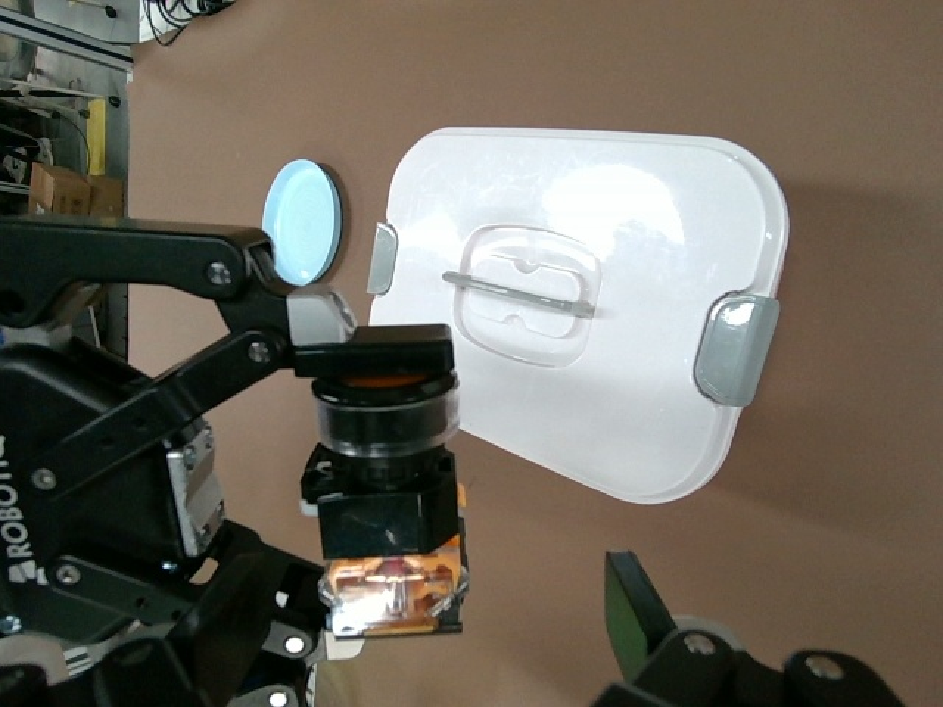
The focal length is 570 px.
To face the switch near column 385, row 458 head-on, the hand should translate 1.8 cm left and 2.3 cm up.
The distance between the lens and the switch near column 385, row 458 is 18.7 cm.
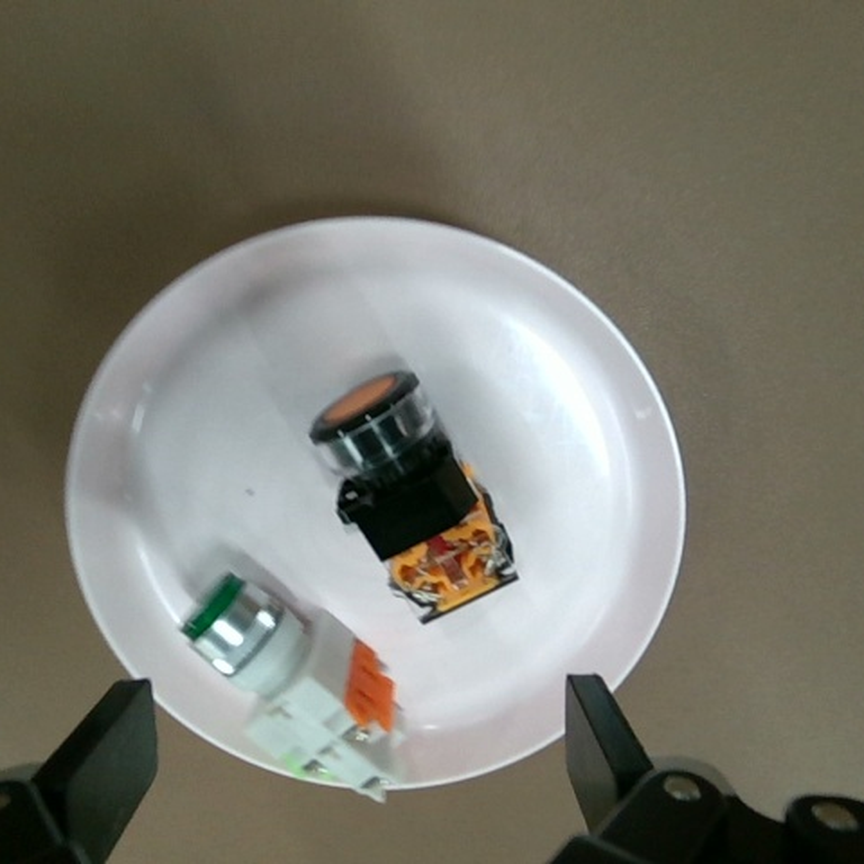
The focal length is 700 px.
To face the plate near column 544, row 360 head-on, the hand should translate 5.2 cm right and 7.6 cm up.
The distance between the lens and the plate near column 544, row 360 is 20.6 cm.
